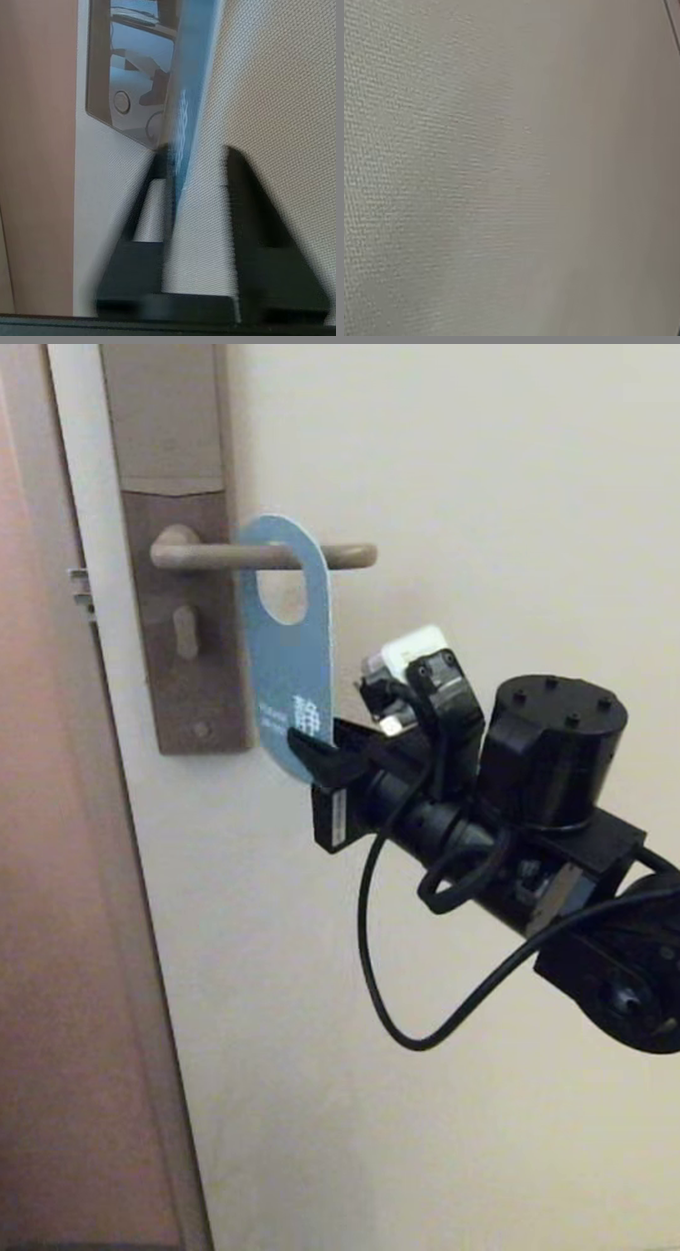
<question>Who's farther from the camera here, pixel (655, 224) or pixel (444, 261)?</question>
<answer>pixel (655, 224)</answer>
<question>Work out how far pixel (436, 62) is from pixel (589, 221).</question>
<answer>141 mm</answer>
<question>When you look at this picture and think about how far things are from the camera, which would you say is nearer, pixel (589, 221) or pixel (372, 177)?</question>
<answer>pixel (372, 177)</answer>
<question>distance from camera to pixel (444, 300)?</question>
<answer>286 mm</answer>
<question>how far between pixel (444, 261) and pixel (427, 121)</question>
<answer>51 mm</answer>
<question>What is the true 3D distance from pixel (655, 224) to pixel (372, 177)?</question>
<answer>254 mm</answer>
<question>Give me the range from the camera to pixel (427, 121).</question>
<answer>278 mm</answer>
